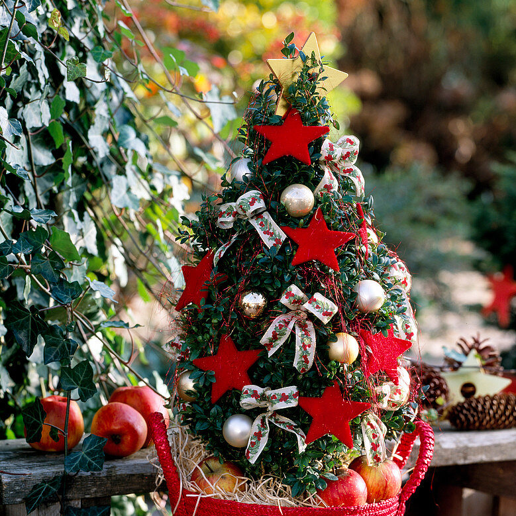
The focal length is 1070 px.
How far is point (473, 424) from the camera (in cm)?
165.2
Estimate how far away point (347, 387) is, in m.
1.26
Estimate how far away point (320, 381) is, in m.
1.25
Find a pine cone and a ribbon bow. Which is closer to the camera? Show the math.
Pine cone: at (493, 412), depth ≈ 165.2 cm
Ribbon bow: at (298, 325), depth ≈ 123.5 cm
Comparison: 123.5 < 165.2
Closer: ribbon bow
